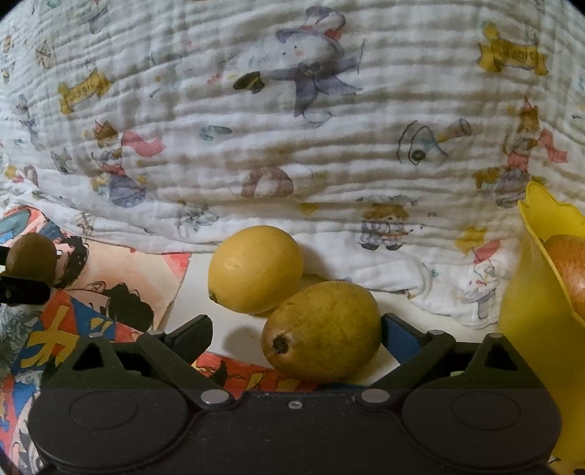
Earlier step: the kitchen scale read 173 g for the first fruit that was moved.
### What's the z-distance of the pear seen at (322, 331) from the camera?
113 millimeters.

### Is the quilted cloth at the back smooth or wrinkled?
The quilted cloth is wrinkled.

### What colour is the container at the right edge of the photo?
The container at the right edge is yellow.

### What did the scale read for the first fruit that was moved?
The scale read 173 g.

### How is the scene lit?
Fairly evenly, with soft shadows.

